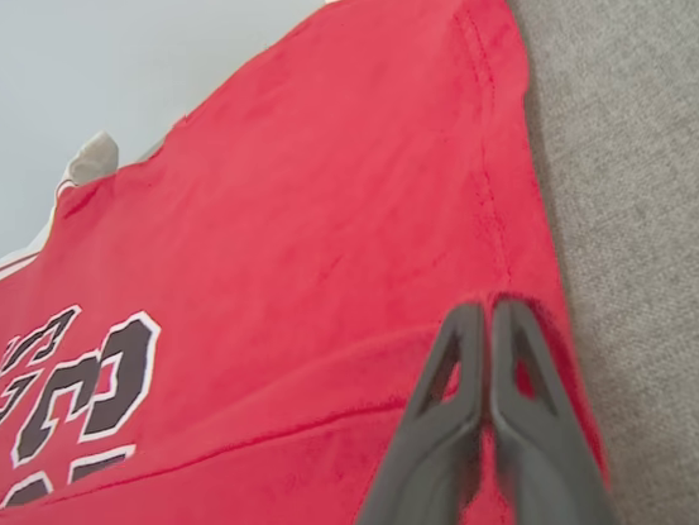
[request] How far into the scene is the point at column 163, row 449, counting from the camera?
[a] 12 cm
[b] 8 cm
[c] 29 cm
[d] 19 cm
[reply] [d]
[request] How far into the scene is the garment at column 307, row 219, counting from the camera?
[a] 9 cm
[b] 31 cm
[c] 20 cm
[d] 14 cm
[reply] [c]
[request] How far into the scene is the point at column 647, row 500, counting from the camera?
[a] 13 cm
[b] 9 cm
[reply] [b]
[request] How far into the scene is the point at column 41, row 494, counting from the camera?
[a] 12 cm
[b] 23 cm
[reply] [b]
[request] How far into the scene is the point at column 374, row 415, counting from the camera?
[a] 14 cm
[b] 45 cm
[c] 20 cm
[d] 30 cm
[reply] [a]
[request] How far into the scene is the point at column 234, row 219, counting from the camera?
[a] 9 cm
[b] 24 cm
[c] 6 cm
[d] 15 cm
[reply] [b]
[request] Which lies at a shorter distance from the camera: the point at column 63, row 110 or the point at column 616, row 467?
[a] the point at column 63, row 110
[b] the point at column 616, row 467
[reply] [b]
